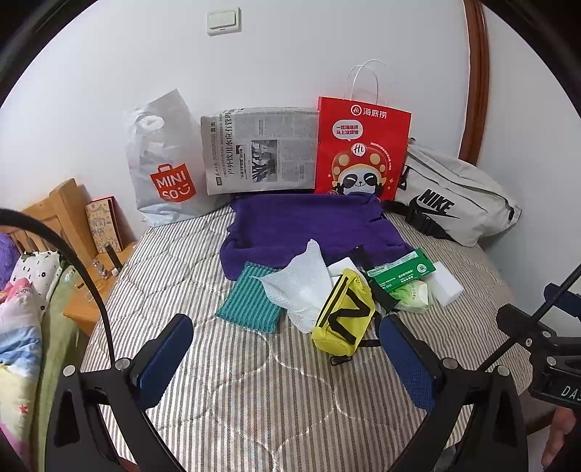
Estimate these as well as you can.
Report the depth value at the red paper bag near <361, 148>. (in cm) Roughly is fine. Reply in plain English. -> The distance between the lens and the red paper bag near <361, 148> is 48 centimeters.
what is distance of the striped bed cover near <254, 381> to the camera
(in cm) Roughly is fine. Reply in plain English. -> The z-distance from the camera to the striped bed cover near <254, 381> is 24 centimeters.
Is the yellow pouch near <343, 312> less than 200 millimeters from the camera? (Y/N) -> N
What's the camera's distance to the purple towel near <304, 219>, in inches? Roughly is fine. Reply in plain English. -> The z-distance from the camera to the purple towel near <304, 219> is 20 inches.
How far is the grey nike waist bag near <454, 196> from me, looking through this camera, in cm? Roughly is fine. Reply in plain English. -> Relative to the camera, the grey nike waist bag near <454, 196> sits at a depth of 43 centimeters.
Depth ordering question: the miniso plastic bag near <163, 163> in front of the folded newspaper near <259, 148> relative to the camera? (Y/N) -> Y
